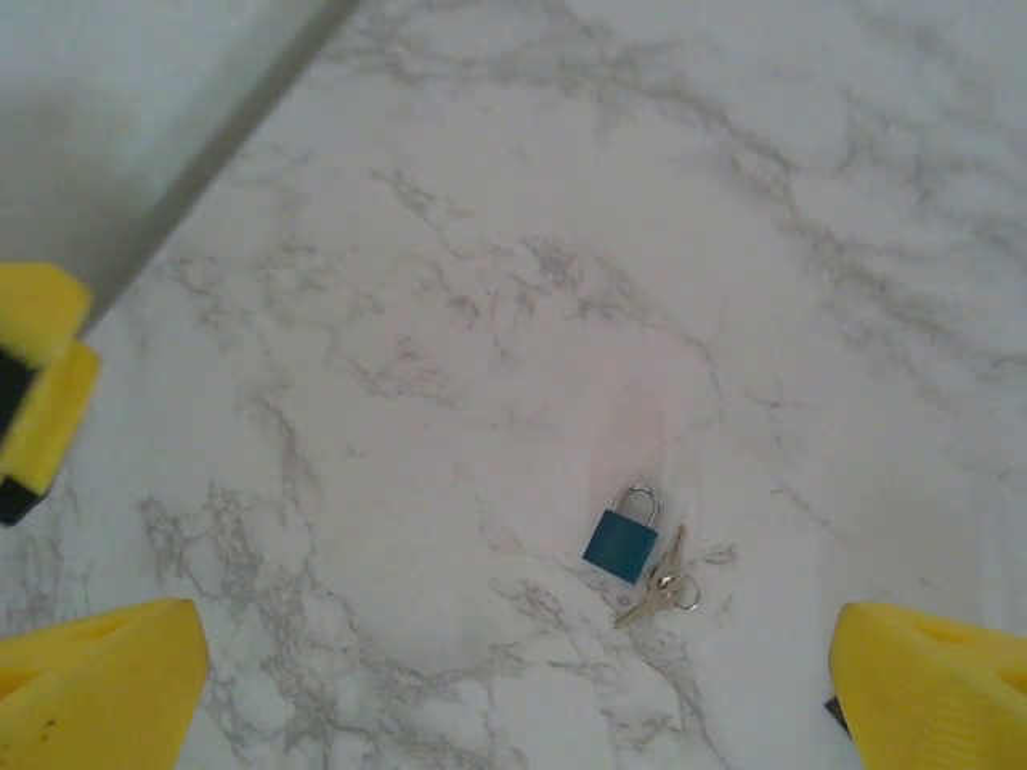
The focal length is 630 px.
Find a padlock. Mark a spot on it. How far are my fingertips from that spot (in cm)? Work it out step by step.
Where the fingertips would meet: at (517, 633), depth ≈ 9.3 cm
Padlock: at (621, 544), depth ≈ 26.7 cm
Ahead = object depth - fingertip depth = 26.7 - 9.3 = 17.4 cm
Right of the fingertips ≈ 4.5 cm
Down from the fingertips ≈ 2.9 cm
Straight-line distance = √(ahead² + right² + down²) = √(17.4² + 4.5² + 2.9²) = 18.2 cm
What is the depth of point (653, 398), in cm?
29.9
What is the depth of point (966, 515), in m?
0.24
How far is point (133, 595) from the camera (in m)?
0.36
